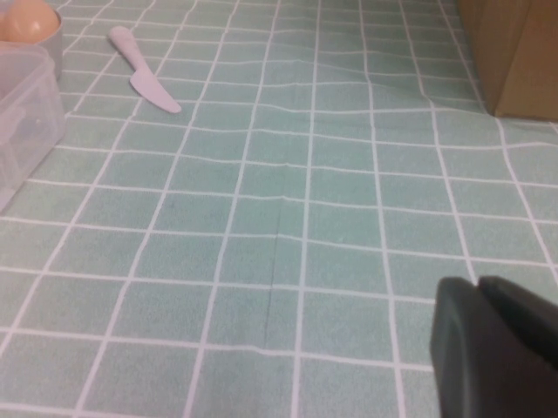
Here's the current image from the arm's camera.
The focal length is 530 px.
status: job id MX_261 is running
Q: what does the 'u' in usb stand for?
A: universal
Q: whats closer to the camera the surface at <81, 331> or the surface at <194, 161>
A: surface at <81, 331>
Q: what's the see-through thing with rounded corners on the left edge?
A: it looks like a clear plastic container, only partly in view.
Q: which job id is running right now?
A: the job id is MX_261.
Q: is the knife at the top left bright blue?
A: no, the knife is pale pink, not blue.
Q: From this vantage point, how far off is the worktop at <288, 219>? Report lengths in cm. Number only.
A: 32.6
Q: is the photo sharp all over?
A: no, the dark gripper part at the lower right is blurry while the tiled surface is fairly clear.
